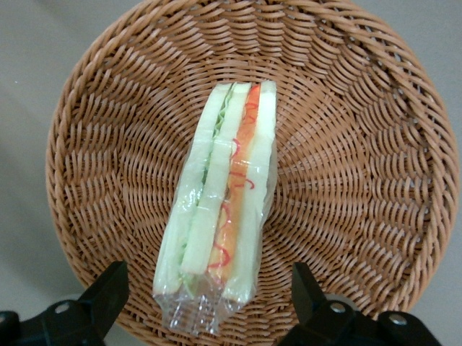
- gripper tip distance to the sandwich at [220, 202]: 4.3 centimeters
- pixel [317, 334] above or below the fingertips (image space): below
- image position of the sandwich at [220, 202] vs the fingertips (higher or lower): higher
